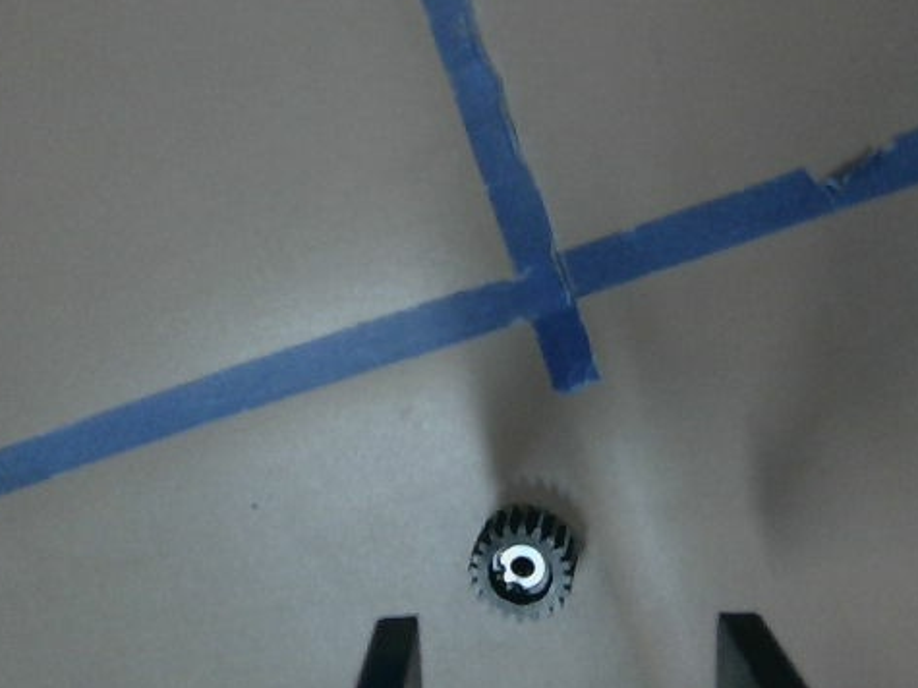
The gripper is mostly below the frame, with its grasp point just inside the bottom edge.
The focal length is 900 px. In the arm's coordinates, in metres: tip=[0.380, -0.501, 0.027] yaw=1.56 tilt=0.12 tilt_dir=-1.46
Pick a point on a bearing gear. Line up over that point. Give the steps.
Bearing gear: pixel (524, 557)
Spot straight below the gripper: (575, 596)
Error right in the image ≈ -0.010 m
Error up in the image ≈ 0.010 m
Image right, in the arm's axes = (cos(yaw), sin(yaw)) = (cos(1.56), sin(1.56)) = (0.011, 1.000)
Image up, in the arm's axes = (-sin(yaw), cos(yaw)) = (-1.000, 0.011)
Move = error right × image right + error up × image up = -0.010 × (0.011, 1.000) + 0.010 × (-1.000, 0.011) = (-0.010, -0.010) m
Target = tip + move = (0.380, -0.501) + (-0.010, -0.010) = (0.370, -0.511) m
Length of the move = √((-0.010)² + (-0.010)²) = 0.014 m
Lined up to begin with (within 0.02 m)? 0.014 < 0.02, so yes
